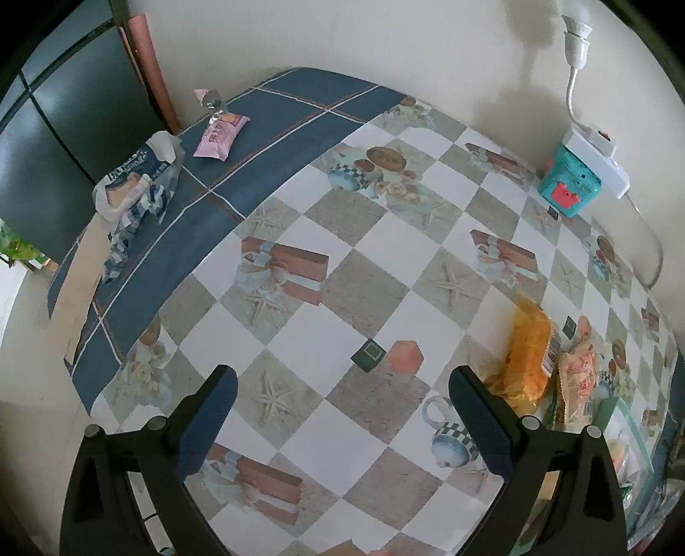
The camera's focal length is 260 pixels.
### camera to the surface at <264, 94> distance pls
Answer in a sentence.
That's 37 cm.

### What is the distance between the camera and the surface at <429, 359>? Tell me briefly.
Somewhere near 21 cm.

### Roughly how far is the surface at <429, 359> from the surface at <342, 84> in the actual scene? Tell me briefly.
About 49 cm.

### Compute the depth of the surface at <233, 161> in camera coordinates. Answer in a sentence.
The surface at <233, 161> sits about 30 cm away.

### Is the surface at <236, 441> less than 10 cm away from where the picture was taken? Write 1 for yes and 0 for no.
0

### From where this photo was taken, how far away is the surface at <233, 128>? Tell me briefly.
Roughly 30 cm.

